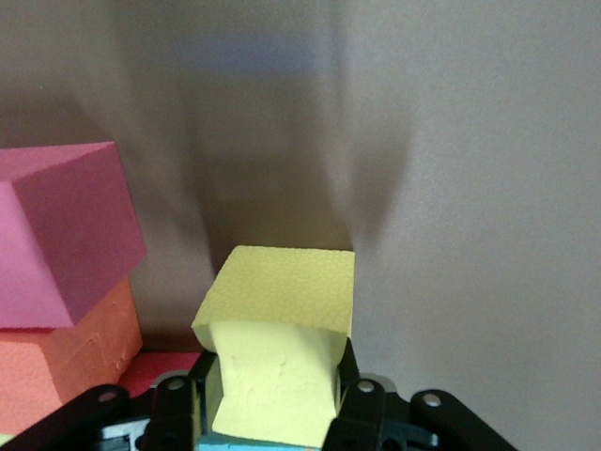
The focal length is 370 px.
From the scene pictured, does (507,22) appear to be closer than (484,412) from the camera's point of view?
Yes

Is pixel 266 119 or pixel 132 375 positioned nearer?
pixel 266 119

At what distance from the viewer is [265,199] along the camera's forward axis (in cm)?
17.0

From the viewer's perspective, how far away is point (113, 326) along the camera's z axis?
0.615 ft

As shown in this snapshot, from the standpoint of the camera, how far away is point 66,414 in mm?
99

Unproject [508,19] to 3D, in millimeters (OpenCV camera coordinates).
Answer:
(74, -76, 131)

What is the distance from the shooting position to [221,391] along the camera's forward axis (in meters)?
0.14

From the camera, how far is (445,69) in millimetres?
140

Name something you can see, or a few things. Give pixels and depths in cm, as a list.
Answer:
- yellow block (277, 352): 13.1 cm

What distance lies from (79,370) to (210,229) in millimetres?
87

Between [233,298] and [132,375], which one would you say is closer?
[233,298]

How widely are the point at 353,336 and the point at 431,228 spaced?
7.5cm

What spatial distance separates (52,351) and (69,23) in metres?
0.13

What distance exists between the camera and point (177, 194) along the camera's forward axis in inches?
6.84

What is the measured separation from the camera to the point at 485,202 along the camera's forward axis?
161mm

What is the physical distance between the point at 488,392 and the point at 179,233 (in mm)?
195

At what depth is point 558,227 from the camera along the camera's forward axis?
16.3cm

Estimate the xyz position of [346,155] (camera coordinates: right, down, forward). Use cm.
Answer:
(1.9, -3.2, 15.8)
